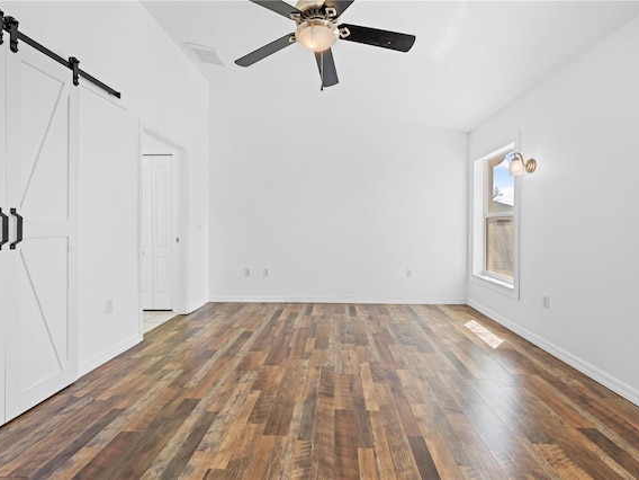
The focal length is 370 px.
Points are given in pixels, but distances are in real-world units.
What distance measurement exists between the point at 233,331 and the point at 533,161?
3494 millimetres

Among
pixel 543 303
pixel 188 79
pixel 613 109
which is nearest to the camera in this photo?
pixel 613 109

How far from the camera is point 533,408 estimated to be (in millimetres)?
2206

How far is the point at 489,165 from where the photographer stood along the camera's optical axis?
5.04 metres

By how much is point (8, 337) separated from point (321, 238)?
389cm

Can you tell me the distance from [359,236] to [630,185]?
3.45 metres

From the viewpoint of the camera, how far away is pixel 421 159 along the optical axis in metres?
5.44

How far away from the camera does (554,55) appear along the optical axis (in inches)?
114

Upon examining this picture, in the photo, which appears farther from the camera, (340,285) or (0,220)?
(340,285)

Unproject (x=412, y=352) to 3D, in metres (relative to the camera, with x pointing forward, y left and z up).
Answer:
(3.27, -0.83, -1.00)

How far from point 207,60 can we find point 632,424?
520 cm

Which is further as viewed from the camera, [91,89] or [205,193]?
[205,193]

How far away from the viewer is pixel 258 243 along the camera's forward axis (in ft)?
18.2

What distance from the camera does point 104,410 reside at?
2230 millimetres

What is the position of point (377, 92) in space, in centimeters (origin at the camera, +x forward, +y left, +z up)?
(457, -73, 183)

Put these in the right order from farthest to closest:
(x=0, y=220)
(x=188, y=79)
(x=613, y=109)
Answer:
1. (x=188, y=79)
2. (x=613, y=109)
3. (x=0, y=220)

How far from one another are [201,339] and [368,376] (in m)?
1.80

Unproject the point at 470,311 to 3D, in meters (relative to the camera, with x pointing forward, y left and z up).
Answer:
(4.92, -2.05, -0.97)

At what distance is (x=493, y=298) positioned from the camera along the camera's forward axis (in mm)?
4489

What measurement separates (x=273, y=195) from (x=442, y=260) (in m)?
2.71

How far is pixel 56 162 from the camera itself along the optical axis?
2.51 meters

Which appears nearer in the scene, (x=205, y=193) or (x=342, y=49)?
(x=342, y=49)

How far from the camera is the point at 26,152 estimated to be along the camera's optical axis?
2.26 meters
